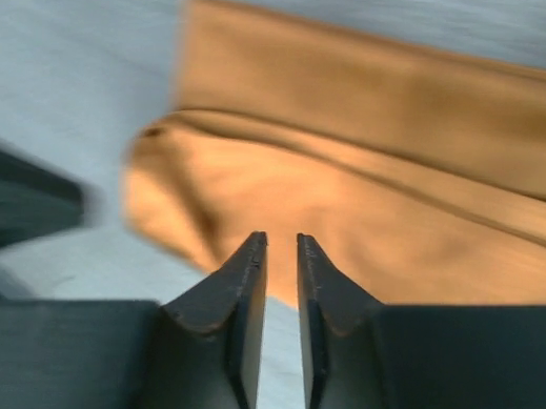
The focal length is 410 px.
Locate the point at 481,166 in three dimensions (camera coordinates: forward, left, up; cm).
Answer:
(18.3, -9.5, 1.7)

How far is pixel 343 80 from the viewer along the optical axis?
0.204 metres

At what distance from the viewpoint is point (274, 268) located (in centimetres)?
24.7

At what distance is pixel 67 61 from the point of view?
29.3 cm

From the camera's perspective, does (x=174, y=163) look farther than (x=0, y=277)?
No

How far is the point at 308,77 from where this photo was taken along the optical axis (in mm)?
212

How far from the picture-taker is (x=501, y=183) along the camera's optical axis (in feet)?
0.591

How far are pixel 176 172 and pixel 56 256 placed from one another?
6.32 inches

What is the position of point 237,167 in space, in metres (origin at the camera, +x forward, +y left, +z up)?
(0.245, 0.021, 0.022)

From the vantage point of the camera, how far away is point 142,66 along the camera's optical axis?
0.860 ft

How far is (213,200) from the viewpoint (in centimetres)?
25.8

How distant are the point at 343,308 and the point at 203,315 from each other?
26mm

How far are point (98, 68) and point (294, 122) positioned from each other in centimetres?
15.1

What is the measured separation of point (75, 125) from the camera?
30.4cm

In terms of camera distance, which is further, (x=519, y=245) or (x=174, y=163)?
(x=174, y=163)

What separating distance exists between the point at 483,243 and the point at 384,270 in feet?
0.166

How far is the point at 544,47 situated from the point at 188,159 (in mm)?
195

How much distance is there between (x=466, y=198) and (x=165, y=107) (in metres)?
0.183

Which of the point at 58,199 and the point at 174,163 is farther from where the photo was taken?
the point at 174,163

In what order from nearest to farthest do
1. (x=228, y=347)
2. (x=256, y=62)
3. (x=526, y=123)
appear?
(x=228, y=347)
(x=526, y=123)
(x=256, y=62)

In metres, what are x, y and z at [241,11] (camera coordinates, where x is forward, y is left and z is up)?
(0.222, 0.017, 0.106)

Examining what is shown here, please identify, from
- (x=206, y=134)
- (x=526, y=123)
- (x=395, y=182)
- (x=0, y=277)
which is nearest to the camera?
(x=526, y=123)

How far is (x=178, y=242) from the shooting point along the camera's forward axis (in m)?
0.269
